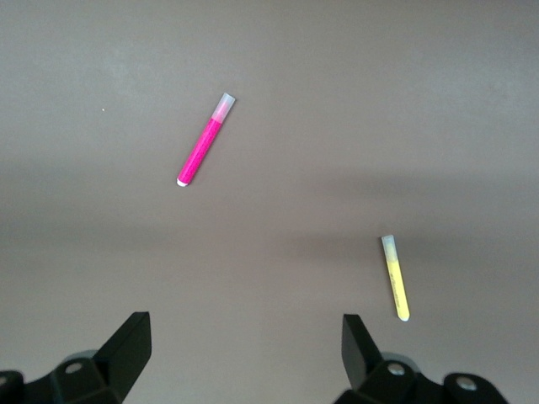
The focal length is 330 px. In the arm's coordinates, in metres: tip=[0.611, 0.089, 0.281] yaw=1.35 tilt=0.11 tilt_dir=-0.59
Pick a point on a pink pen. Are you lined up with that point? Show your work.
Pink pen: pixel (212, 128)
Going straight down, the gripper lands at: (269, 201)
Error right in the image ~ -0.069 m
Error up in the image ~ 0.098 m
Image right, in the arm's axes = (cos(yaw), sin(yaw)) = (cos(1.35), sin(1.35)) = (0.219, 0.976)
Image up, in the arm's axes = (-sin(yaw), cos(yaw)) = (-0.976, 0.219)
Move = error right * image right + error up * image up = -0.069 * (0.219, 0.976) + 0.098 * (-0.976, 0.219) = (-0.111, -0.046) m
New position = tip + move = (0.611, 0.089) + (-0.111, -0.046) = (0.500, 0.043) m
Distance to move = sqrt((-0.111)**2 + (-0.046)**2) = 0.120 m
Lined up (within 0.02 m)? 0.120 >= 0.02, so no
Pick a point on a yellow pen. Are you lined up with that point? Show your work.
Yellow pen: pixel (388, 240)
Going straight down, the gripper lands at: (269, 201)
Error right in the image ~ 0.162 m
Error up in the image ~ -0.054 m
Image right, in the arm's axes = (cos(yaw), sin(yaw)) = (cos(1.35), sin(1.35)) = (0.219, 0.976)
Image up, in the arm's axes = (-sin(yaw), cos(yaw)) = (-0.976, 0.219)
Move = error right * image right + error up * image up = 0.162 * (0.219, 0.976) + (-0.054) * (-0.976, 0.219) = (0.088, 0.146) m
New position = tip + move = (0.611, 0.089) + (0.088, 0.146) = (0.699, 0.235) m
Distance to move = sqrt(0.088**2 + 0.146**2) = 0.170 m
Lined up (within 0.02 m)? 0.170 >= 0.02, so no
